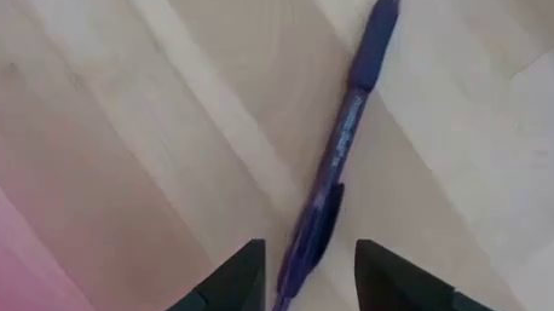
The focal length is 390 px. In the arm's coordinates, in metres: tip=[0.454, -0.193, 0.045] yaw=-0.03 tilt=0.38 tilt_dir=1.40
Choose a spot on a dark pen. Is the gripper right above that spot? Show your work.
Dark pen: at (332, 155)
Where the gripper would land: (298, 241)
Error right in the image ≈ 0.014 m
Error up in the image ≈ 0.033 m
Image right, in the arm's axes = (cos(yaw), sin(yaw)) = (cos(-0.03), sin(-0.03)) = (1.000, -0.030)
Image up, in the arm's axes = (-sin(yaw), cos(yaw)) = (0.030, 1.000)
Move = error right · image right + error up · image up = 0.014 · (1.000, -0.030) + 0.033 · (0.030, 1.000) = (0.015, 0.033) m
New position = tip + move = (0.454, -0.193) + (0.015, 0.033) = (0.469, -0.160) m
Length of the move = √(0.015² + 0.033²) = 0.036 m
Lined up (within 0.02 m)? 0.036 ≥ 0.02, so no
